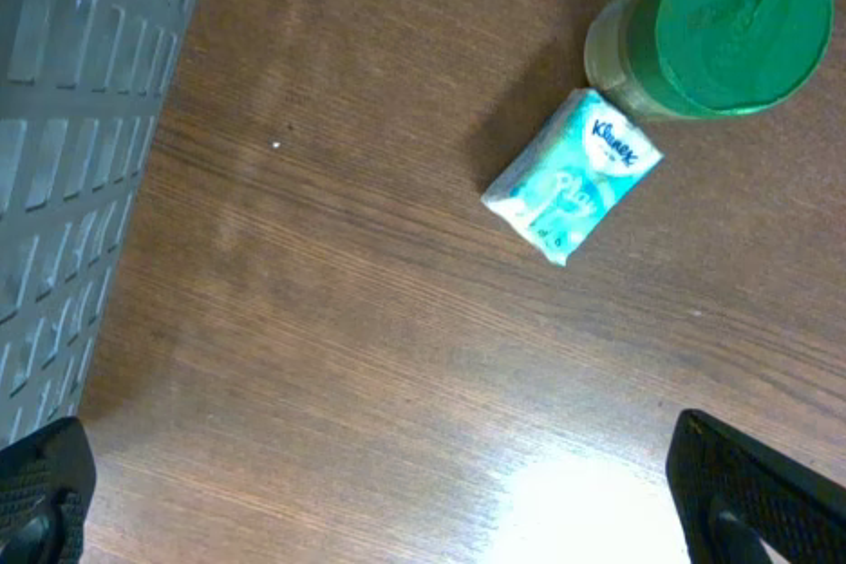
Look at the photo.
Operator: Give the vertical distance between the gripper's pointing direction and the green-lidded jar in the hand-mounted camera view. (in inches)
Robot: 1.7 in up
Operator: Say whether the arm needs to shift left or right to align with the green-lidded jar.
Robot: right
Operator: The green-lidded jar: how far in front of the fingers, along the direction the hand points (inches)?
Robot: 6.1 in
